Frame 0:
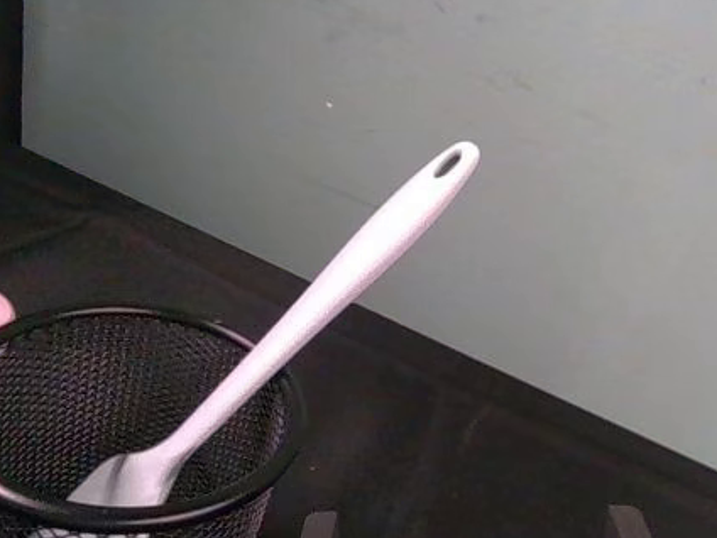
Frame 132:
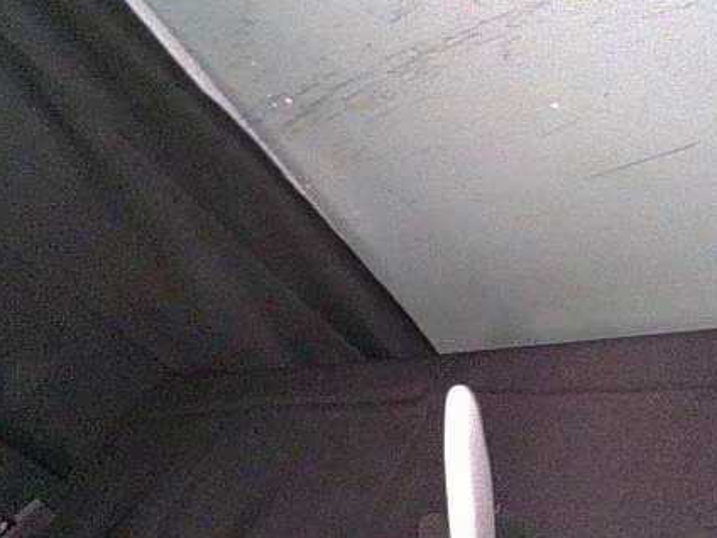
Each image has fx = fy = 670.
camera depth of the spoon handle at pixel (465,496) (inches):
5.7
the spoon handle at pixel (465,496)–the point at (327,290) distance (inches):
34.1
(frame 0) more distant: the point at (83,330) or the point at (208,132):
point at (208,132)
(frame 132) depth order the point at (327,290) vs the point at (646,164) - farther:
point at (327,290)
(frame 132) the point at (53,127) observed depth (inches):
34.5
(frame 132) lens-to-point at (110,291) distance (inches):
36.8
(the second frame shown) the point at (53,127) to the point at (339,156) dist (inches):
14.1
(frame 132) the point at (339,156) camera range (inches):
35.3
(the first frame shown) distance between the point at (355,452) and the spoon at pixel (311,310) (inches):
6.4
